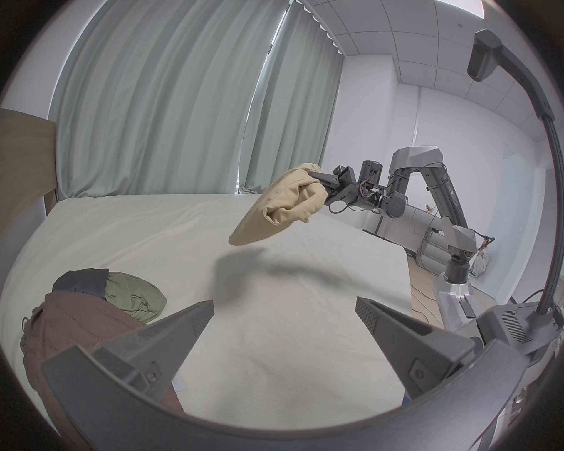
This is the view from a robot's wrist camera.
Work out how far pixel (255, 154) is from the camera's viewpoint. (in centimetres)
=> 141.3
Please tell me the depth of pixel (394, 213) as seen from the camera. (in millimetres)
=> 341
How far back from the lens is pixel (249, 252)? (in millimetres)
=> 520
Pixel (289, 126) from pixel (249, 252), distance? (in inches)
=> 62.4
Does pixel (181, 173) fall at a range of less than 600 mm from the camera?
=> nope
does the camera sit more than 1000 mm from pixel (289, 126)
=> yep
